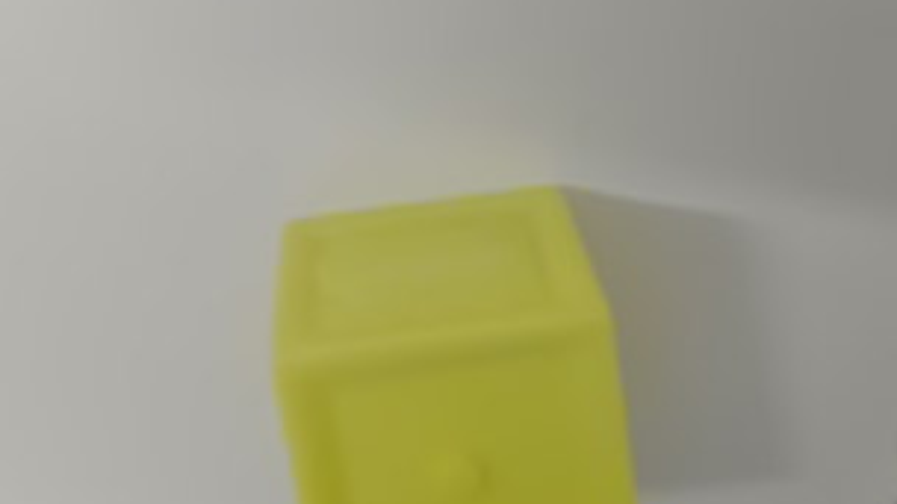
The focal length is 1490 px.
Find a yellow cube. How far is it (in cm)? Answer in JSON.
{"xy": [447, 381], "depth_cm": 23.2}
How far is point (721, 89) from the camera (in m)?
0.276
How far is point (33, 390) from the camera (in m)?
0.292
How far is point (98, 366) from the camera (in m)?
0.291
